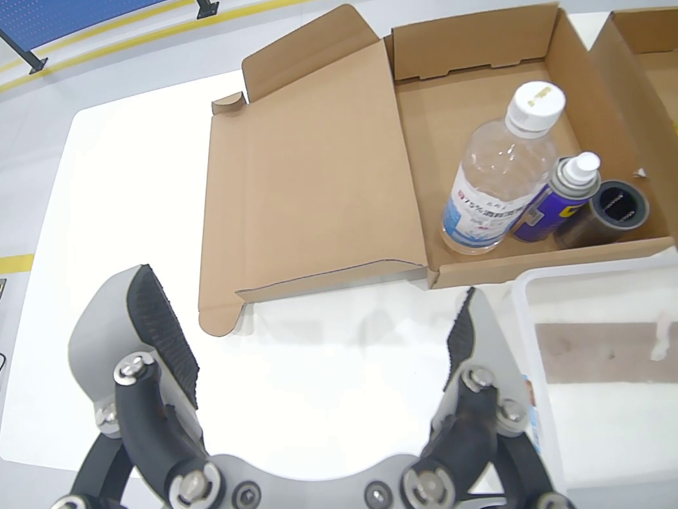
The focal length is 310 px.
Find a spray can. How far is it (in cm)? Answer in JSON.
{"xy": [574, 181], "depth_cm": 24.5}
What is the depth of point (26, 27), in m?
1.835
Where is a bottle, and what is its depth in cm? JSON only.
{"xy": [511, 155], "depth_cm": 21.2}
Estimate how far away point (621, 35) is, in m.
0.323
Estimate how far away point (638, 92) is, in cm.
31.6
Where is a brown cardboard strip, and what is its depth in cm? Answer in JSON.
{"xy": [594, 347], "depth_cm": 29.5}
